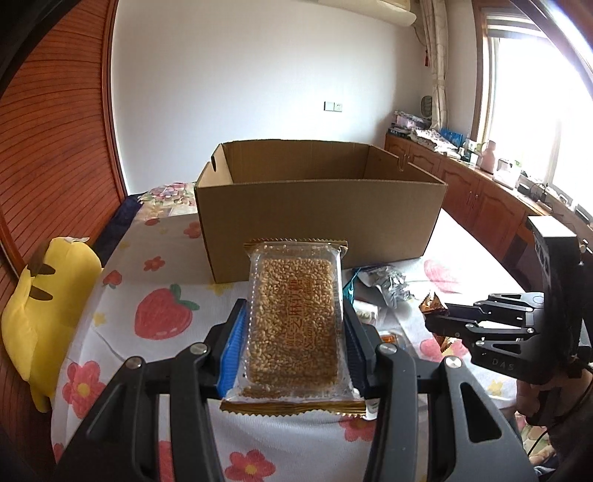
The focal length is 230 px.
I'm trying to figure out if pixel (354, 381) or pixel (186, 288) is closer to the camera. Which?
Pixel (354, 381).
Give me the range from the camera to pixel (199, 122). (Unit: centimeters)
155.9 cm.
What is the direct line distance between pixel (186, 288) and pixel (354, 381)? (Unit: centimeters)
23.1 cm.
